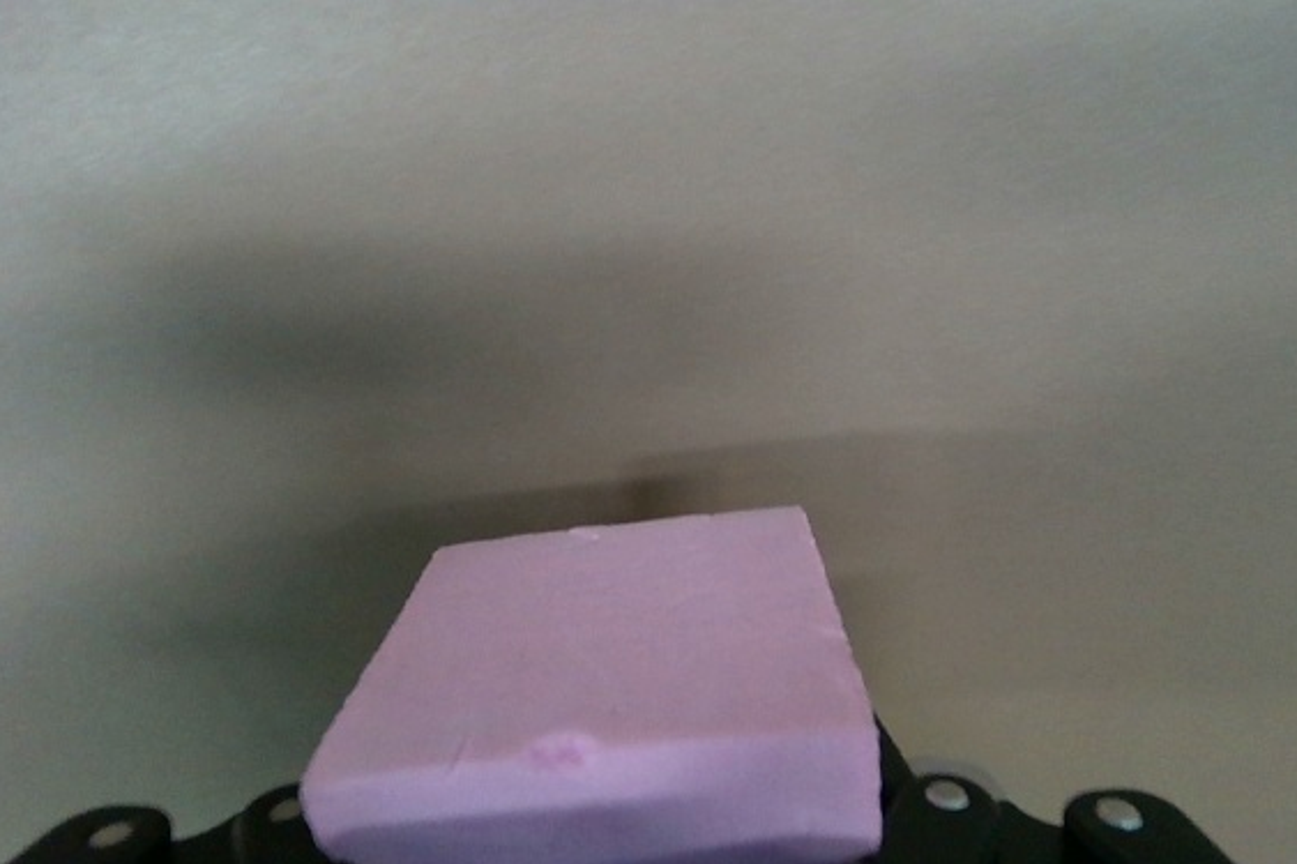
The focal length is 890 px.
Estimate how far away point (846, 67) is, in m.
0.169
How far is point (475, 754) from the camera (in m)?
0.092
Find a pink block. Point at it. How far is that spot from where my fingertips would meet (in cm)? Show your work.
Where the fingertips would meet: at (642, 694), depth ≈ 16.4 cm
Pink block: at (600, 722), depth ≈ 9.4 cm
Ahead = object depth - fingertip depth = 9.4 - 16.4 = -7.0 cm
Right of the fingertips ≈ 0.0 cm
Down from the fingertips ≈ -2.2 cm
Distance = sqrt(ahead^2 + right^2 + down^2) = sqrt((-7.0)^2 + 0.0^2 + (-2.2)^2) = 7.3 cm
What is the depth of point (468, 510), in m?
0.203
